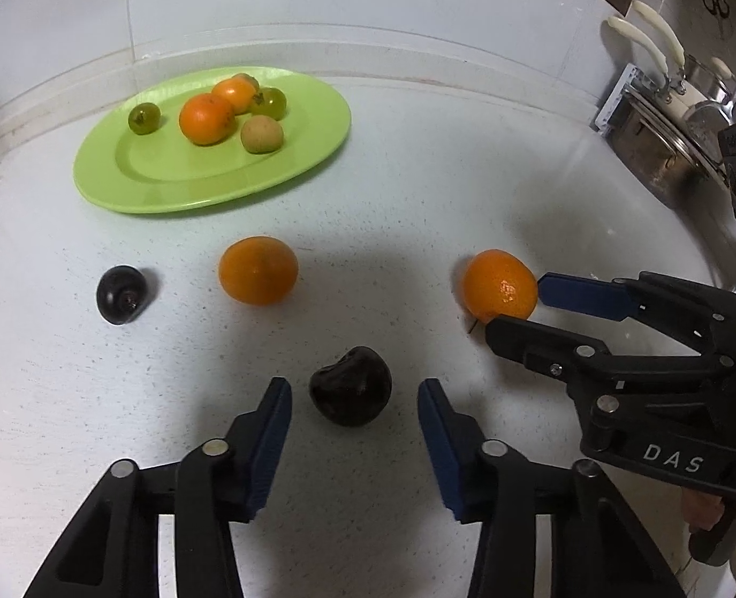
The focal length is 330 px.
Q1. 87 mm — is the dark wrinkled fruit @ x=351, y=393 closer than that to the camera? Return JSON.
A1. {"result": false}

Q2. Camera distance of the green plate @ x=305, y=153? Give it in millimeters. Return JSON.
A2. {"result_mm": 191}

Q3. Camera-to-point x=479, y=353 range? Give it in millimeters. Return JSON.
A3. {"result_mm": 159}

Q4. Where in the image can you see a round dark fruit? Return JSON.
A4. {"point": [121, 294]}

Q5. Where in the image do you see a larger orange, and how far from the camera (in millimeters)? Return JSON.
A5. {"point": [500, 286], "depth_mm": 142}

